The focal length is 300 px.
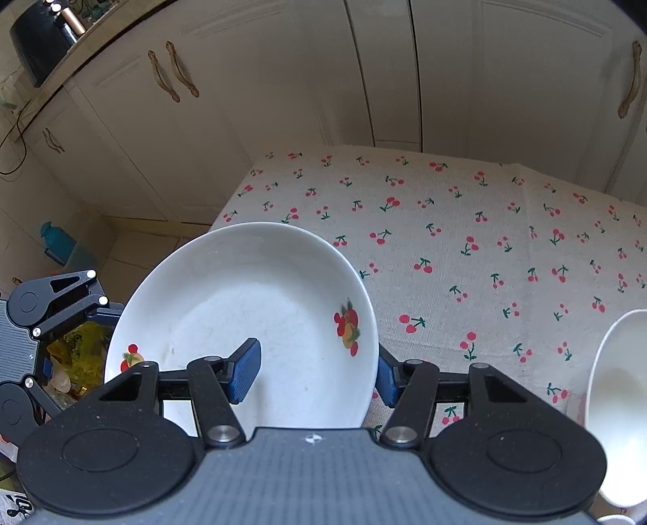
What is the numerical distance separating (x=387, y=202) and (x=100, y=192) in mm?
1308

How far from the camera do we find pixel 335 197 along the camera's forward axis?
263mm

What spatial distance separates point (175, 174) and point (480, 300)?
2.785 ft

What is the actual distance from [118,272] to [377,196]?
133.4 cm

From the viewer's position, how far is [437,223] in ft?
0.729

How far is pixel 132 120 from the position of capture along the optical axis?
1.990 feet

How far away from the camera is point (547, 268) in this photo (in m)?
0.175

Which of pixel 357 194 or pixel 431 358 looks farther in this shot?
pixel 357 194

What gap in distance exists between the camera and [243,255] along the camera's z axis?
173mm

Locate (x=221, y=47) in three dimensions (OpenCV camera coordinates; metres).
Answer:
(-0.159, -0.394, 0.389)

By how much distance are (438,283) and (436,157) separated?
5.42 inches

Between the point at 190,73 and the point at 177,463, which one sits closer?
the point at 177,463

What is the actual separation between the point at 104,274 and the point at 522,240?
1.567m

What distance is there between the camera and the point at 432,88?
360 millimetres

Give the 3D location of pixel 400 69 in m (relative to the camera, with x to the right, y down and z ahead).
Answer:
(0.126, -0.304, 0.352)

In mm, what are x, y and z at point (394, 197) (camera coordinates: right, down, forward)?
(69, -68, 246)

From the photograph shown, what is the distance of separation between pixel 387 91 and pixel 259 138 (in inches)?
11.45

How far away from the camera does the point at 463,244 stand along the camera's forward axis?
0.676 ft

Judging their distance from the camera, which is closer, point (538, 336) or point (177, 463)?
point (177, 463)

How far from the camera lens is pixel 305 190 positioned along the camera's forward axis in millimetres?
277

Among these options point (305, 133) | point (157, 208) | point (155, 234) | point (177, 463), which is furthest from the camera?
point (155, 234)

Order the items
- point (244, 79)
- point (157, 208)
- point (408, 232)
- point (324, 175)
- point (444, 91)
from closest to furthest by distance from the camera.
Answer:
point (408, 232), point (324, 175), point (444, 91), point (244, 79), point (157, 208)

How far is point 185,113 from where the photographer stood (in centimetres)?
55.5
